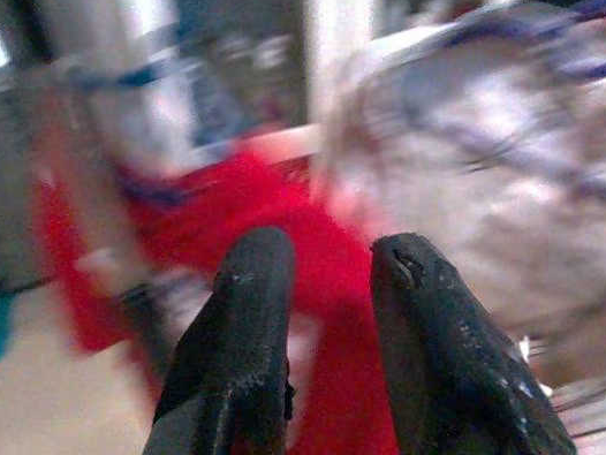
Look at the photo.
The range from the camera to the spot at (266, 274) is 8 centimeters.
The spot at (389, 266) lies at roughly 8 centimeters from the camera.
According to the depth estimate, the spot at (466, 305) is 7 centimeters from the camera.
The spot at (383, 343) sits 9 centimeters from the camera.
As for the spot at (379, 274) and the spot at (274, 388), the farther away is the spot at (379, 274).
